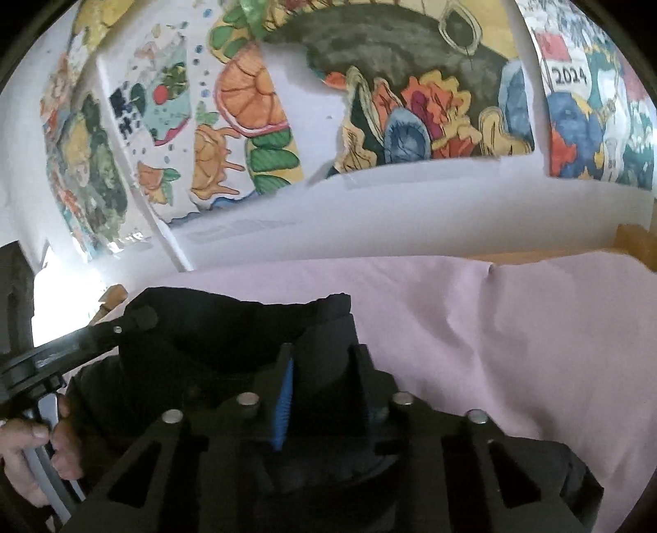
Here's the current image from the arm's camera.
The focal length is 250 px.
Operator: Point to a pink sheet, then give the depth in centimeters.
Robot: (513, 349), 14 cm
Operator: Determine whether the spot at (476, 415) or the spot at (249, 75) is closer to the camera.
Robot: spot at (476, 415)
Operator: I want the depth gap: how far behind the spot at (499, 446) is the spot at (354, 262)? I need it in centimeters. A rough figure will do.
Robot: 20
